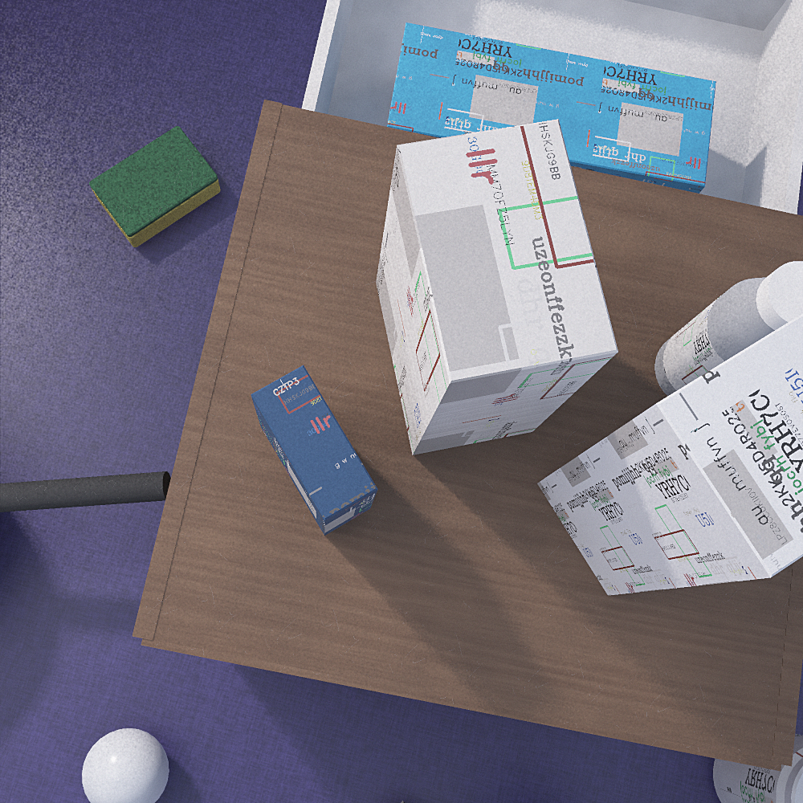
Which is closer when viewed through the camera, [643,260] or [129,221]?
[643,260]

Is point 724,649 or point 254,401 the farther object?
point 724,649

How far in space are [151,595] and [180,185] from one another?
1.625ft

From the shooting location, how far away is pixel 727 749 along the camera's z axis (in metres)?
0.546

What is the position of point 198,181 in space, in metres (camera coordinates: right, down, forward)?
(-0.182, -0.198, 0.934)

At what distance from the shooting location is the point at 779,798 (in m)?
0.759

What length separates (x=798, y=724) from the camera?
0.904 meters

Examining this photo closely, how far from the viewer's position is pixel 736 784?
833 millimetres

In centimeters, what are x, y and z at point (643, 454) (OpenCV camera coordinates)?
(9.4, 2.1, 40.1)

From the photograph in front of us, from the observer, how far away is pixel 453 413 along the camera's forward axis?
466 millimetres

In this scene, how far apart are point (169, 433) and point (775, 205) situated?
0.534 m

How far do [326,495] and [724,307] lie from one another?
207 millimetres

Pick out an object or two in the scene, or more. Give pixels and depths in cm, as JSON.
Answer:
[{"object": "sponge", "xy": [156, 186], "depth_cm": 93.0}]

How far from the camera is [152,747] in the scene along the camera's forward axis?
2.677 feet

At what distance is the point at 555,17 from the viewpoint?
0.757 meters

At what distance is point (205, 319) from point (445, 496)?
447mm

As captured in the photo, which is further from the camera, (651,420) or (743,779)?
(743,779)

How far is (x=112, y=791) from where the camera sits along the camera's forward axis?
0.791 meters
